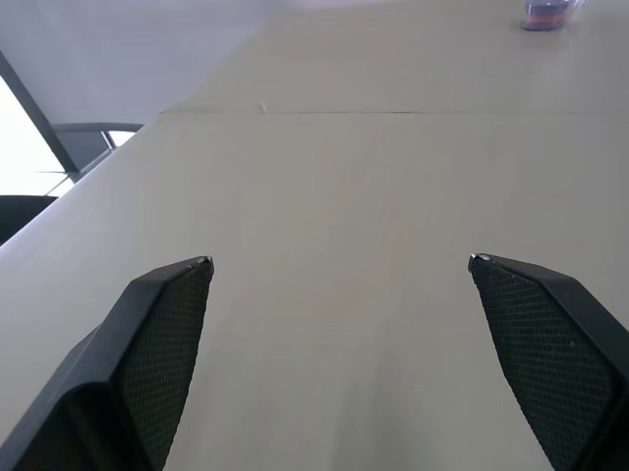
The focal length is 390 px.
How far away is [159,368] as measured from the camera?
0.228 ft

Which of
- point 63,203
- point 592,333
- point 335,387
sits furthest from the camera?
point 63,203

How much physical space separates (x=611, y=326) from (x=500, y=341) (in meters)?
0.026

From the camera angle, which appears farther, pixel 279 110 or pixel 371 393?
pixel 279 110

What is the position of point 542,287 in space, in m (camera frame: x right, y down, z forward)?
(0.043, 0.009, 0.072)

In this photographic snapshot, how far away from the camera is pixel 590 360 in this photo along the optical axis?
6.0cm

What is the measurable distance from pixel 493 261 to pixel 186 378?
0.075 m

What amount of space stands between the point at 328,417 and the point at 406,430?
0.029 meters

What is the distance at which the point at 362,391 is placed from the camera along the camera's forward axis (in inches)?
5.85

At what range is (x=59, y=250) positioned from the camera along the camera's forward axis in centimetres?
27.2

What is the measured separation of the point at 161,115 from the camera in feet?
1.452

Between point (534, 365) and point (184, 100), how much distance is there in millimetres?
482

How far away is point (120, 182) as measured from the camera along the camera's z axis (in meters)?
0.336

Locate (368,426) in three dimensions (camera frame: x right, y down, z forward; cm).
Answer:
(1.9, 6.8, 13.8)

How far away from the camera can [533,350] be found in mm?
75

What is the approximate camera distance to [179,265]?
0.088m

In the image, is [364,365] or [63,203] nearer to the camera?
[364,365]

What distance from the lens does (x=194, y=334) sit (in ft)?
0.294

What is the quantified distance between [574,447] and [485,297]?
38mm

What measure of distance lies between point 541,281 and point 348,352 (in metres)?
0.102

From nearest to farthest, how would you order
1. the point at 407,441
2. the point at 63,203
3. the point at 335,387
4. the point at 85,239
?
the point at 407,441 → the point at 335,387 → the point at 85,239 → the point at 63,203

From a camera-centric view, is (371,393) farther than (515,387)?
Yes

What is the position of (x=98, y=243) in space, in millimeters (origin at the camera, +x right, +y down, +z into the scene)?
(-150, 4, 270)
